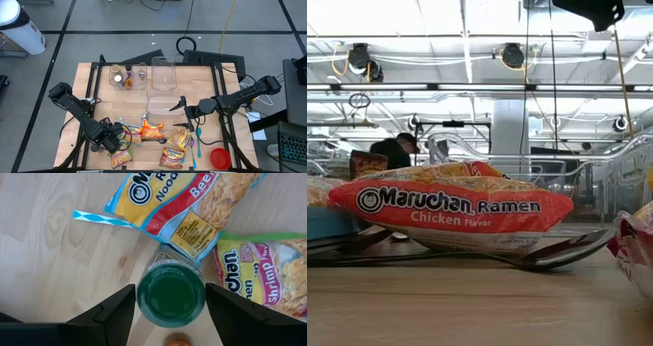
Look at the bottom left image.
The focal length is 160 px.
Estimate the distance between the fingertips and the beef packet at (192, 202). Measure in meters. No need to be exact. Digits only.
0.08
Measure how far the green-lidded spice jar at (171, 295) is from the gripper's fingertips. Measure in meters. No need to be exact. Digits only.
0.02
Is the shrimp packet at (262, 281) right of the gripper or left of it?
right
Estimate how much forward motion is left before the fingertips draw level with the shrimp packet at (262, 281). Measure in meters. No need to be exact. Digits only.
0.04
